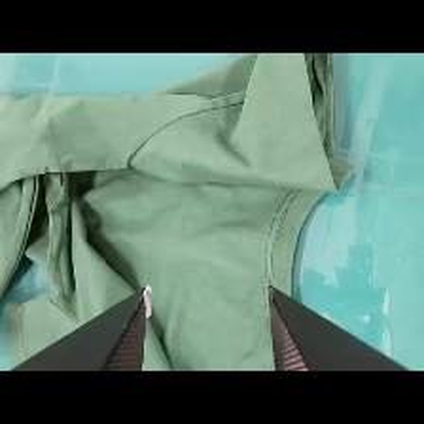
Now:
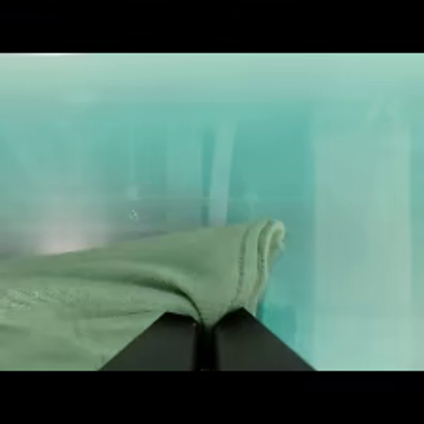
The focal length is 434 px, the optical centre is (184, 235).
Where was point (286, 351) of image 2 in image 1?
on the gripper
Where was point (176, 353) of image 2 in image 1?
on the gripper
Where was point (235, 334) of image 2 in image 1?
on the gripper
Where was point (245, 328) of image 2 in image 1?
on the gripper
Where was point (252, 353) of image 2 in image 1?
on the gripper
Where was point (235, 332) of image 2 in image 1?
on the gripper
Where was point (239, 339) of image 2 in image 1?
on the gripper
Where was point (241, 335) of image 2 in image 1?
on the gripper
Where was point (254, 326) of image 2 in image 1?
on the gripper
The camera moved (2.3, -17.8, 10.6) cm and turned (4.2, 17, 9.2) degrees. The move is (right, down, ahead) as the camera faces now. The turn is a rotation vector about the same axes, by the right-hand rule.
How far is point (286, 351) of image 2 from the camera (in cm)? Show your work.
Match in image 1: it moves with the camera, so can't triangulate
Depth by eye: about 11.8 cm
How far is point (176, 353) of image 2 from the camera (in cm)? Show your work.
Match in image 1: it moves with the camera, so can't triangulate
Depth by eye: about 11.3 cm
